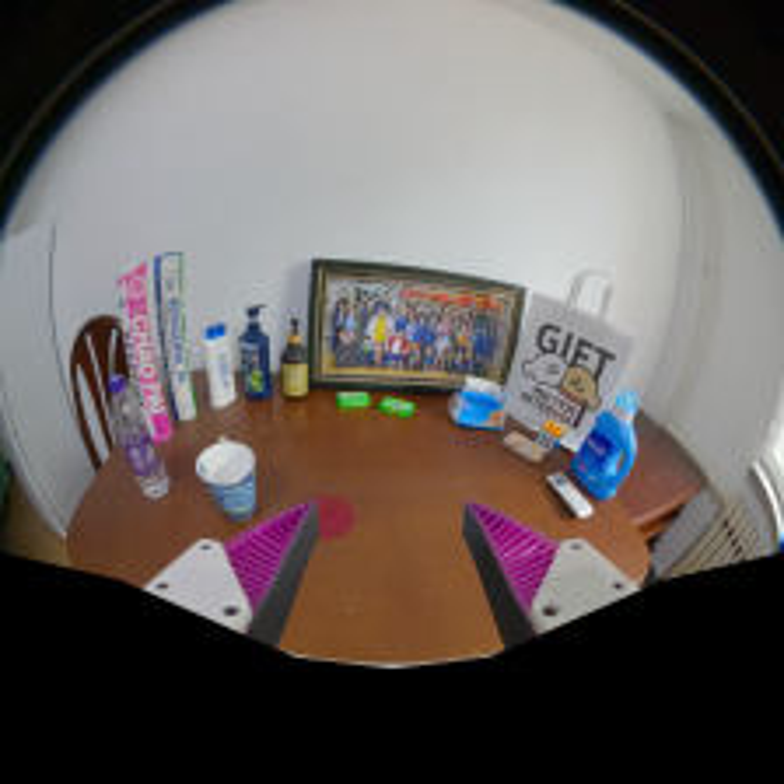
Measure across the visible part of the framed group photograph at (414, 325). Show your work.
True span ≈ 32.9 cm
Edges: (410, 389), (418, 270)
Span in pixels = √((418 - 410)² + (389 - 270)²) = 119 px
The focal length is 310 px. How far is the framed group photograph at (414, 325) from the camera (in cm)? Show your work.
Distance = focal length · true span / span in pixels = 310 · 32.9 / 119 = 85.7 cm
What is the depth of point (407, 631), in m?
0.30
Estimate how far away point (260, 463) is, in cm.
54.6
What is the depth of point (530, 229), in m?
0.79
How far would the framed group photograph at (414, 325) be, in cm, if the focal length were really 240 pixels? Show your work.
Distance = focal length · true span / span in pixels = 240 · 32.9 / 119 = 66.4 cm
